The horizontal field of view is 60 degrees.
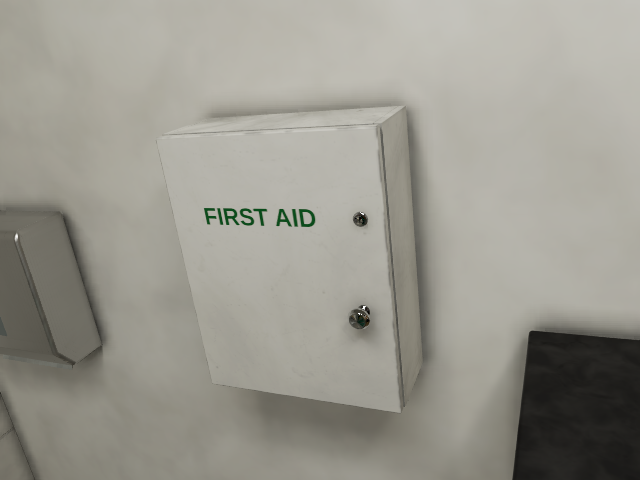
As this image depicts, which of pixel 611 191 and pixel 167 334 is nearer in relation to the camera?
pixel 611 191

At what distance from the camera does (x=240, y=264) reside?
89.1 cm

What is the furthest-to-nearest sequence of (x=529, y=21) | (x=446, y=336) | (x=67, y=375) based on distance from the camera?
(x=67, y=375) → (x=446, y=336) → (x=529, y=21)

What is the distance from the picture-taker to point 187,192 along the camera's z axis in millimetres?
876

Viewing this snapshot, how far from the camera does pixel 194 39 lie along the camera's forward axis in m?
0.939

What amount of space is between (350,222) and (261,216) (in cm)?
14.2

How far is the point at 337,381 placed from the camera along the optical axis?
0.908 metres

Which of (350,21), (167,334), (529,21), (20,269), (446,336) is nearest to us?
(529,21)

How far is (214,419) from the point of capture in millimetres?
1292

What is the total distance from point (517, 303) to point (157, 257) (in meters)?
0.713

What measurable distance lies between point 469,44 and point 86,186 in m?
0.812

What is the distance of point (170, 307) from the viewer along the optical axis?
3.957 ft

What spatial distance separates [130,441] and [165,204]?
28.17 inches

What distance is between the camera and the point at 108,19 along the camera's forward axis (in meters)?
0.988

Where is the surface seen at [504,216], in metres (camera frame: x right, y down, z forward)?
(0.283, -0.036, 0.855)

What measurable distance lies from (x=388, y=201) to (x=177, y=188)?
1.111 feet

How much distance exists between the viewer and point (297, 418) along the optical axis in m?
1.189

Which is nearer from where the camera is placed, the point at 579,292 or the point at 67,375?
the point at 579,292

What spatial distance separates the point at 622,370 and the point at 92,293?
107.6cm

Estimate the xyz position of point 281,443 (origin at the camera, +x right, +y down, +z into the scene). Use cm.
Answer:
(-8.6, 45.2, 123.7)

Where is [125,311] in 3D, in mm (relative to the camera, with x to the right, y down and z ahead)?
(-442, 162, 1266)

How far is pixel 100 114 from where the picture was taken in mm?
1077

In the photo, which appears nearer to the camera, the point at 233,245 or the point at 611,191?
the point at 611,191
